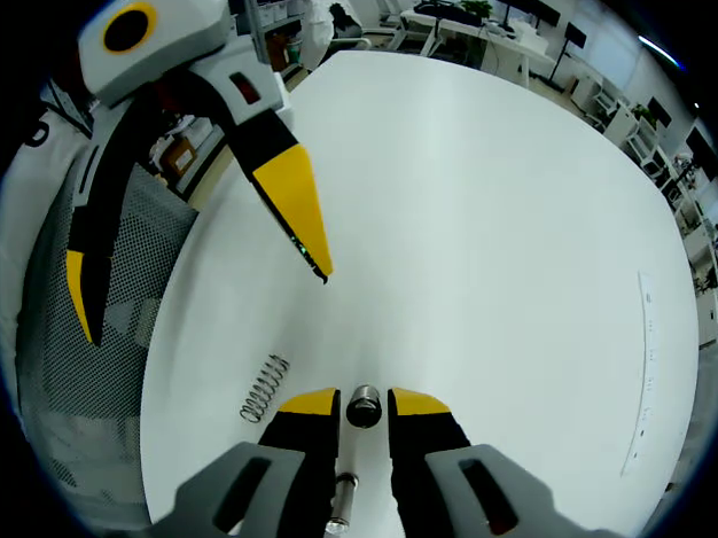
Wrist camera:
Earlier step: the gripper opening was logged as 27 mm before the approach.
how much deeper in the frame is point <457, 286> than the spot located at <363, 407>
(Unit: m)

0.079 meters

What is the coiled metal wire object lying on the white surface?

A spring

How long would a straight line from the spot located at <363, 407> to point <250, 271> be, in m?

0.140 meters

What margin of depth does point <405, 241> have over point <298, 186>, in m?

0.111 meters

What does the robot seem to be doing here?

Gripping a small metal cylindrical part

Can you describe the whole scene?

Two grippers with yellow-tipped black fingers are over a white table, and one of them is around a small metal cylinder. A coil of metal wire, another shiny cylindrical part and a white strip with markings also lie on the table. Behind it is an office-like room with desks, monitors and shelves.

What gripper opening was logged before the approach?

The gripper opening was logged as 27 mm.

